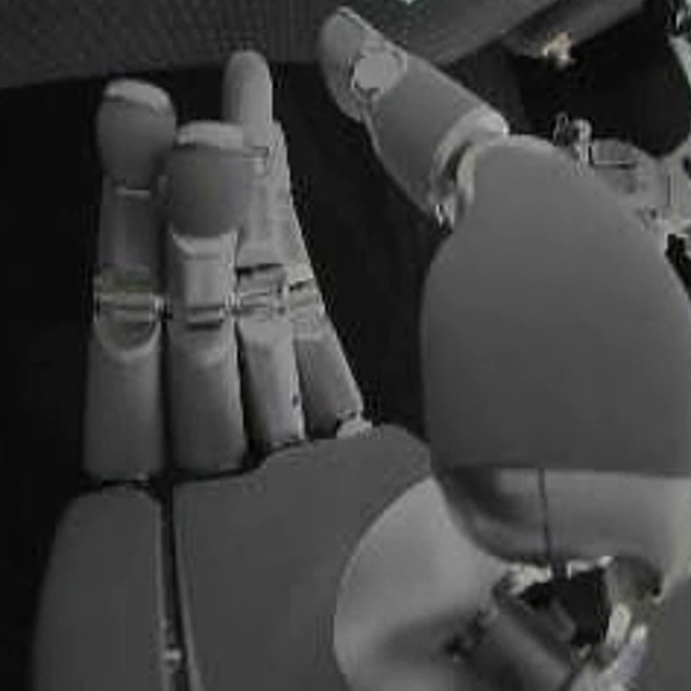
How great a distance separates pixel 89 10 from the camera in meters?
0.135

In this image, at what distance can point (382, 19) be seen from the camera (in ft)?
1.043

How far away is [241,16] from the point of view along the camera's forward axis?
21.1cm

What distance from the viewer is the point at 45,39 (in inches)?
5.33

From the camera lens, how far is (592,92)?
205.6cm

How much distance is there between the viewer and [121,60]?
0.618 feet

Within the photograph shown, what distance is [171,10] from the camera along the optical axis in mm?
170

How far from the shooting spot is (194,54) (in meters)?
0.228

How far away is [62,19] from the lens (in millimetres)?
131
